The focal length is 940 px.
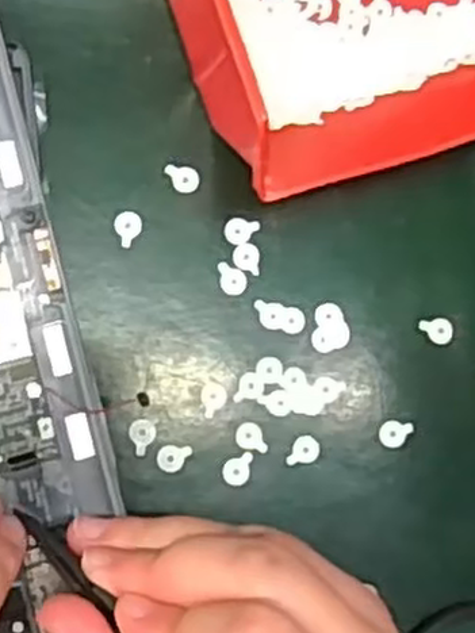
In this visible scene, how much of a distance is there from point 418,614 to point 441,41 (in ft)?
0.66

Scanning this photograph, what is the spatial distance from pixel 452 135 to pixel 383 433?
103 millimetres

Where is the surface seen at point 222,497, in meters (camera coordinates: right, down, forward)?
(-0.006, 0.061, 0.321)

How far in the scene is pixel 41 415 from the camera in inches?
10.28

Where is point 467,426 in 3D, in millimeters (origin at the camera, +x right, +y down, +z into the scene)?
(80, 39, 345)

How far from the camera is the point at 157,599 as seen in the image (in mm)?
229

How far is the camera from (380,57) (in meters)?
0.34

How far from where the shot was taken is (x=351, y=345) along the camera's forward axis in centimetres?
33.7

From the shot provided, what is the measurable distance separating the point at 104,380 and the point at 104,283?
3.3 cm

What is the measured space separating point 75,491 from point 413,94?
179 millimetres

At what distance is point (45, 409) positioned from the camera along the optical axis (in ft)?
0.86

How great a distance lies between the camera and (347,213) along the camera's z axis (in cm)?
33.9

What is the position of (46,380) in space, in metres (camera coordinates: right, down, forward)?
(-0.054, 0.018, 0.262)

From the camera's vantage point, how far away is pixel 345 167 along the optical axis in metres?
0.31

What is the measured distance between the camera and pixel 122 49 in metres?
0.33

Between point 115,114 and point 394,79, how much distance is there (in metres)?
0.10

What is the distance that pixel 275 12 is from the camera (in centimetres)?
33.3

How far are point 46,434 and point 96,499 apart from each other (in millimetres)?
23
